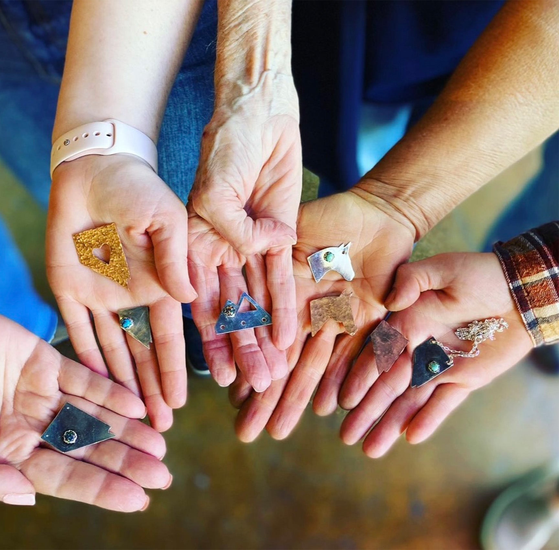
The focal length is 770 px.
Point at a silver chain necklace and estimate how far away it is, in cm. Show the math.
Location: (475, 337)
Edges: (447, 354), (504, 319)
Apparent span = √((504 - 447)² + (354 - 319)²) = 67 px
True span ≈ 4.4 cm
Distance = focal length × true span / apparent span = 770 × 4.4 / 67 = 50.6 cm
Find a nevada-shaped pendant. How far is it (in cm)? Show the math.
Location: (75, 430)
Edges: (45, 431), (110, 428)
Apparent span = √((110 - 45)² + (431 - 428)²) = 65 px
True span ≈ 4.0 cm
Distance = focal length × true span / apparent span = 770 × 4.0 / 65 = 47.4 cm
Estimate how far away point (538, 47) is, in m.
0.52
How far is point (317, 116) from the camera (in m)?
0.60
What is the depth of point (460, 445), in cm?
68.1
